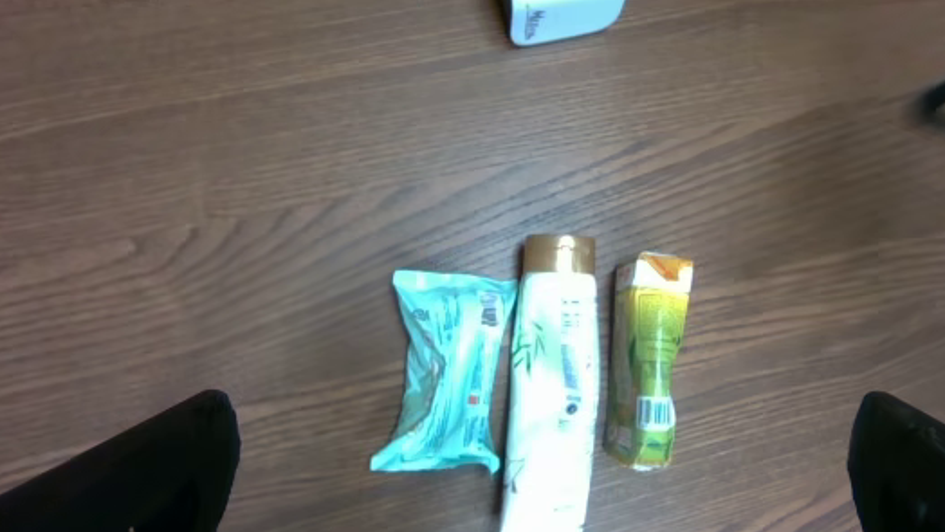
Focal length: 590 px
the green packet at pixel [653, 278] long side: 13 cm
depth reading for the teal packet at pixel [453, 305]: 38 cm
the green packet at pixel [653, 278] camera distance: 38 cm
